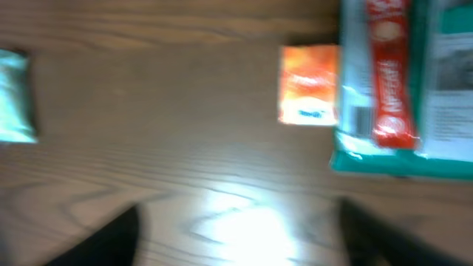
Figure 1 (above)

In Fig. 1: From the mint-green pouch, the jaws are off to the right as seen in the photo.
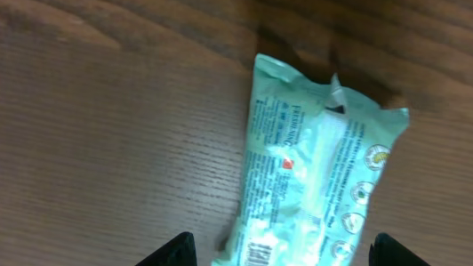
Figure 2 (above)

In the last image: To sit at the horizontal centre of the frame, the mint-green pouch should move left.
